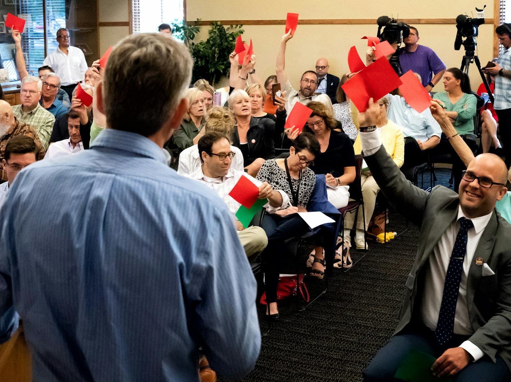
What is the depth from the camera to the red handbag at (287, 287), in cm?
383.6
